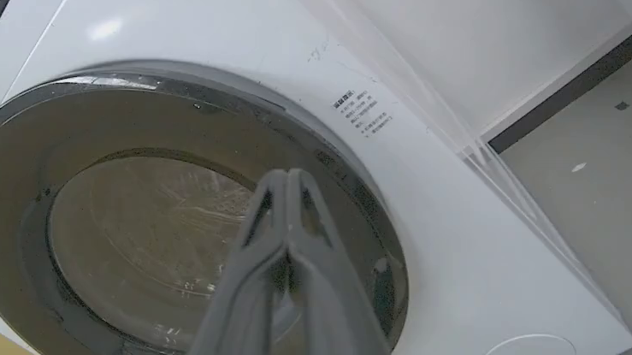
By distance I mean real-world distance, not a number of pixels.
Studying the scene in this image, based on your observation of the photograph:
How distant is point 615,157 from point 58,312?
88.7cm

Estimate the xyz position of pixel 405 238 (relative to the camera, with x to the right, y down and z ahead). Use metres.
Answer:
(0.091, 0.062, 0.441)

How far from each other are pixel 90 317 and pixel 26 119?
0.297 m

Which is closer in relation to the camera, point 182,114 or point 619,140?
point 182,114

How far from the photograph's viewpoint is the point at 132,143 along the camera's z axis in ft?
1.185

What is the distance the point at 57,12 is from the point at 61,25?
0.011 metres

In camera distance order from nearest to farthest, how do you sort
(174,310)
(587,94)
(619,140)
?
(174,310), (619,140), (587,94)

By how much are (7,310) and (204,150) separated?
35.9cm

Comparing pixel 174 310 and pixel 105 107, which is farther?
pixel 174 310

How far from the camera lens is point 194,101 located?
320 mm

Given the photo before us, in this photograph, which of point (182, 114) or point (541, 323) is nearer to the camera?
point (182, 114)

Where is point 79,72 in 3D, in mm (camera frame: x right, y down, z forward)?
(-213, -95, 358)

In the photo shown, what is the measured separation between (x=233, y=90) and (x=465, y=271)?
1.023 feet

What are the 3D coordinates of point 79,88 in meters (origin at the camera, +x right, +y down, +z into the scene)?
(-0.194, -0.073, 0.327)

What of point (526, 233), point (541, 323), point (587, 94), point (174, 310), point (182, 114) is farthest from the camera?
point (587, 94)

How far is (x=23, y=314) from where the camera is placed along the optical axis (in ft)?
1.607

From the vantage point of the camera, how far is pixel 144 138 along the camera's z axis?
356 millimetres

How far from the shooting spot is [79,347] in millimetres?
523

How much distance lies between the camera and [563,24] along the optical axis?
32.19 inches

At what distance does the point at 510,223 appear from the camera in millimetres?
429

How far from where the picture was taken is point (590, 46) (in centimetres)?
84.0

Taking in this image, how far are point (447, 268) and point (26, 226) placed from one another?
1.493 ft

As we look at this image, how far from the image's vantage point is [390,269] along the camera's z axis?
405 mm
